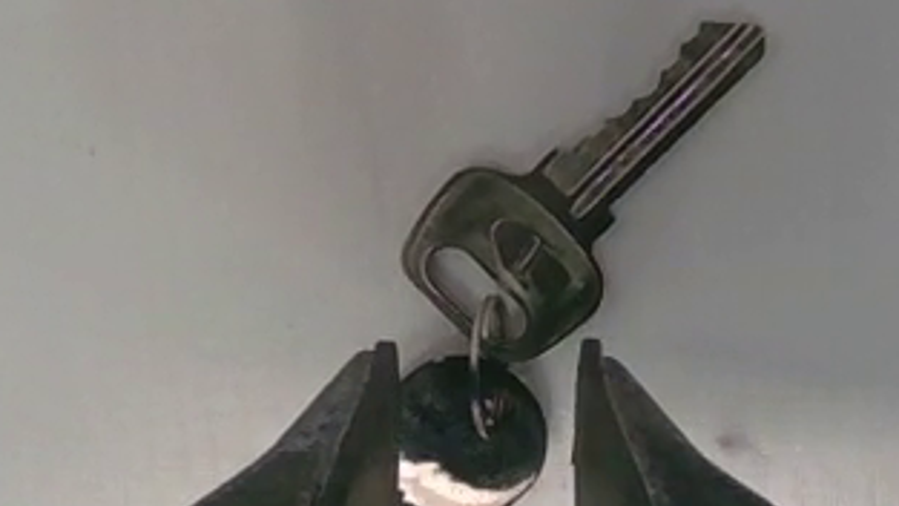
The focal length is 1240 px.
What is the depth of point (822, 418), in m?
0.16
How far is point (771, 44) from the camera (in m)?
0.15
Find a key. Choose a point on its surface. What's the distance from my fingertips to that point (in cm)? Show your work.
Where the fingertips would meet: pixel (482, 385), depth ≈ 14.9 cm
Key: pixel (524, 222), depth ≈ 15.8 cm
Forward = object depth - fingertip depth = 15.8 - 14.9 = 0.9 cm
Right of the fingertips ≈ 0.5 cm
Down from the fingertips ≈ -2.0 cm
Total distance = sqrt(forward^2 + right^2 + down^2) = sqrt(0.9^2 + 0.5^2 + (-2.0)^2) = 2.2 cm
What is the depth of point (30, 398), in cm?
17.8
